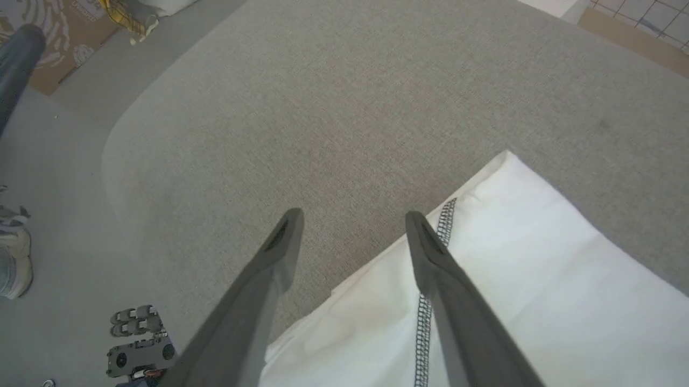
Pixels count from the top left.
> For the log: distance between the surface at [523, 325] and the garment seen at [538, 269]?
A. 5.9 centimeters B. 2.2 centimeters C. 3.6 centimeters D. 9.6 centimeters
C. 3.6 centimeters
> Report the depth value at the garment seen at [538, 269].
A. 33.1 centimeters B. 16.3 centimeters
B. 16.3 centimeters
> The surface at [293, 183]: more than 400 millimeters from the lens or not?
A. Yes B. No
B. No
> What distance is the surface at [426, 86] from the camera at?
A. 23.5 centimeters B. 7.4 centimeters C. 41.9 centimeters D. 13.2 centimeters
A. 23.5 centimeters
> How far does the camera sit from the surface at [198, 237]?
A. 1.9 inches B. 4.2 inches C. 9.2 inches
C. 9.2 inches
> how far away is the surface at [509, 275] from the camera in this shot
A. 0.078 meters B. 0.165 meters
B. 0.165 meters
